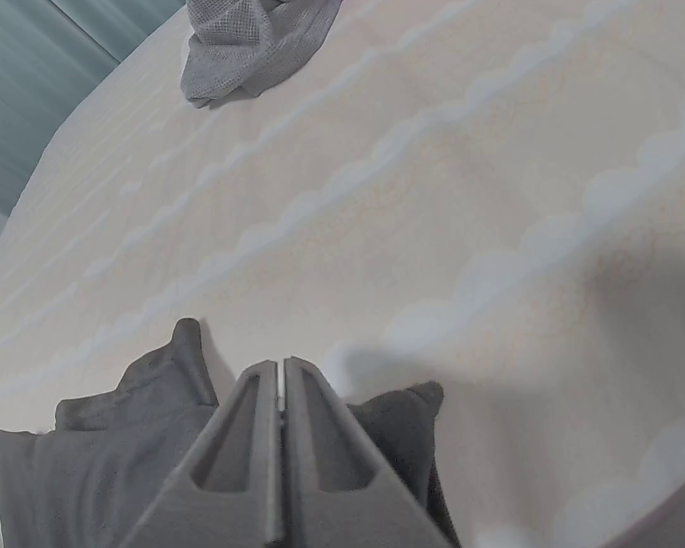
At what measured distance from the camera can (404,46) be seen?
6.73 inches

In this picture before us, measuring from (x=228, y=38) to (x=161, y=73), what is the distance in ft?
1.053

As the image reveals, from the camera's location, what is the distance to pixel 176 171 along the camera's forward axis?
23.5 cm

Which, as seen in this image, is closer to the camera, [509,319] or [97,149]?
[509,319]

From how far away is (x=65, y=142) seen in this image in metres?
0.679

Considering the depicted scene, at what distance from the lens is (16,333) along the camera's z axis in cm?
28.3

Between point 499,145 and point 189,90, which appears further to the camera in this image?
point 189,90

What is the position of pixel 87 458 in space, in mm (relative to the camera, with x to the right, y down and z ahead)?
(-114, 97, 122)

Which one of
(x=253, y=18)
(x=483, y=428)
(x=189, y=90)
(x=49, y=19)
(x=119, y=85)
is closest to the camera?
(x=483, y=428)

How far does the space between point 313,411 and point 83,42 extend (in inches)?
67.13

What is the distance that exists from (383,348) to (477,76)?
0.132 metres

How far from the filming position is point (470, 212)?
12.1cm

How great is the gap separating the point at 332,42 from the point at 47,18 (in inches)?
62.46

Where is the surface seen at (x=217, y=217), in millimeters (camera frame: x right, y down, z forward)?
(-75, -32, 186)

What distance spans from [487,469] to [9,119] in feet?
7.121

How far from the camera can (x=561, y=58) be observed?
12.1 centimetres

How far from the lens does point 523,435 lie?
3.57 inches

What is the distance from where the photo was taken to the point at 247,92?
0.232 meters

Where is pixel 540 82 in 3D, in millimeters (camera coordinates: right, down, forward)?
(93, -78, 123)

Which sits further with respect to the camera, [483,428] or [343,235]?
[343,235]

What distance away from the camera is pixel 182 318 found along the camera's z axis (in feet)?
0.507

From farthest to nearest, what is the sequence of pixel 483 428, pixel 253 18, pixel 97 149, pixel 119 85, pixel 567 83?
pixel 119 85, pixel 97 149, pixel 253 18, pixel 567 83, pixel 483 428

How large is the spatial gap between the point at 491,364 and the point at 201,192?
0.193 meters
